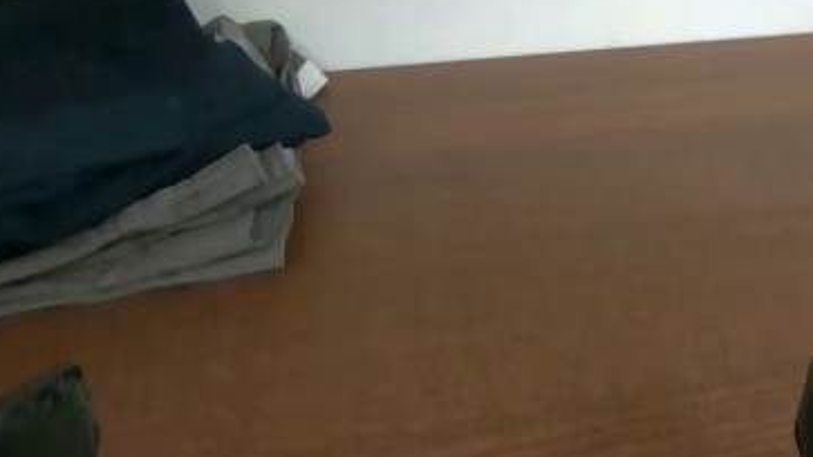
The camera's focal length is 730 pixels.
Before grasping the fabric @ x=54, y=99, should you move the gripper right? No
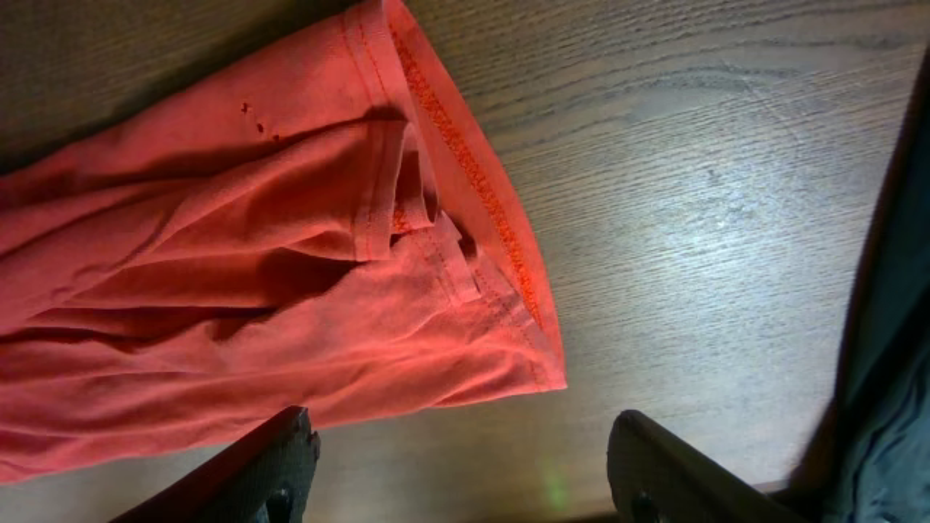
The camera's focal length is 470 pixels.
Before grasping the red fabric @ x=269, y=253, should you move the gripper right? No
